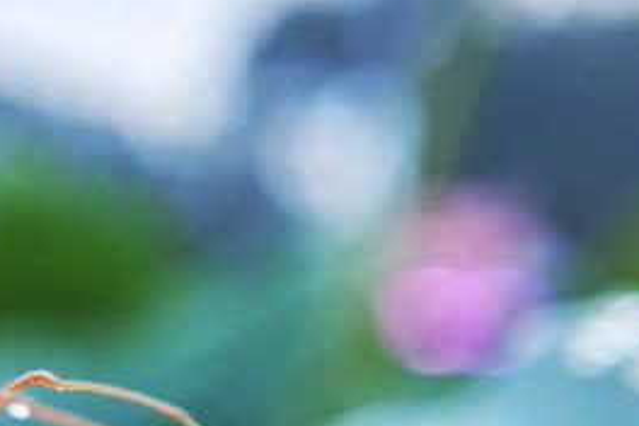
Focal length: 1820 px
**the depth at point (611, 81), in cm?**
approximately 149.8 cm

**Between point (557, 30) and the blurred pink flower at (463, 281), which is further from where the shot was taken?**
point (557, 30)

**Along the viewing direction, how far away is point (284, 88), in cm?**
approximately 147.8 cm

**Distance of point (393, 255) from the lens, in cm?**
approximately 116.8 cm

